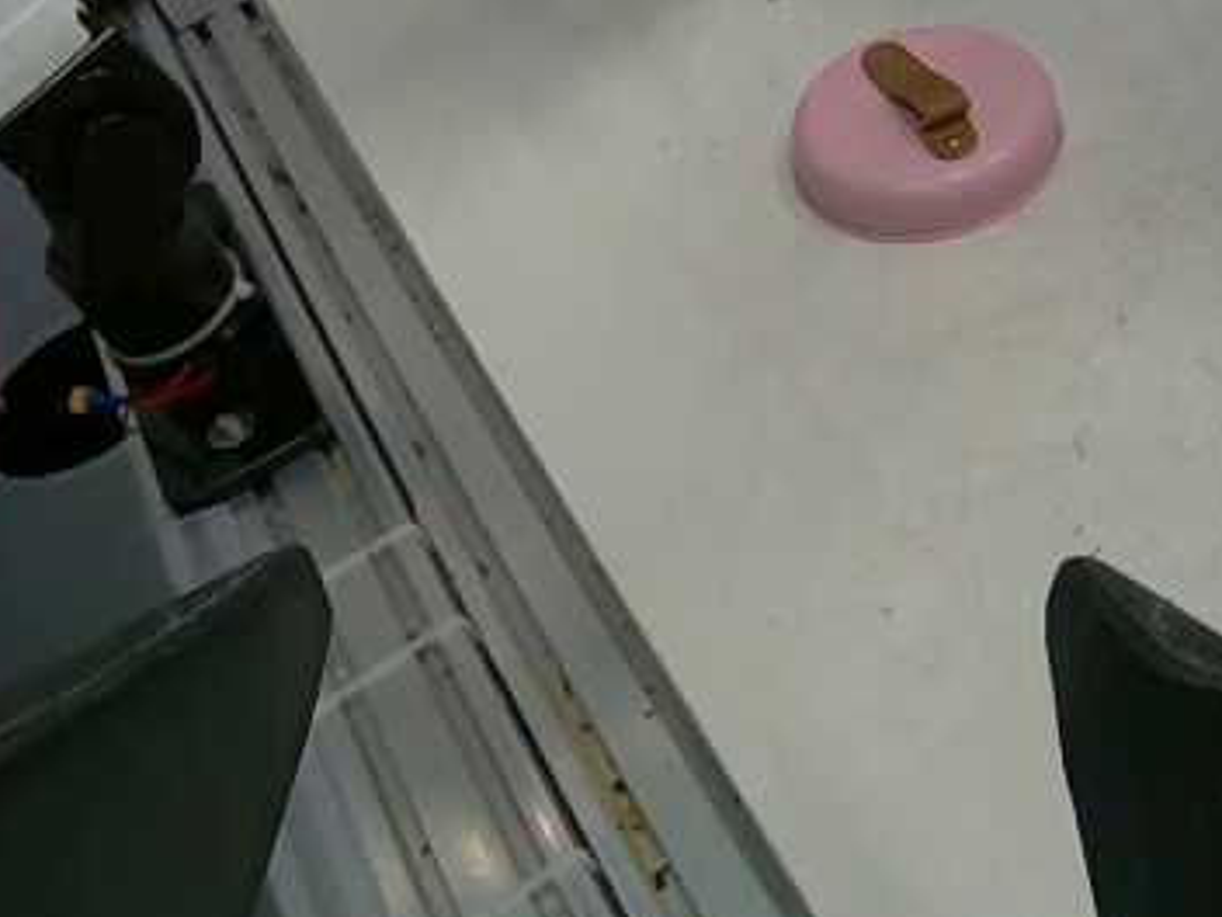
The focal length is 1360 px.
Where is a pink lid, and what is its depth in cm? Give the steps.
Position in the image: (873, 178)
Edges: (796, 133), (1060, 133)
Size in pixels = 1060 − 796 = 264 px
True size ≈ 10.4 cm
Depth = focal length × true size ÷ size in pixels = 1360 × 10.4 ÷ 264 = 53.6 cm
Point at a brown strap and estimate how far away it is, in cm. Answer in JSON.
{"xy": [904, 81], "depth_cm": 54.5}
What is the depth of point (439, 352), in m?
0.56
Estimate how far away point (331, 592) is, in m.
0.50
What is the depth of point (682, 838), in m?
0.41
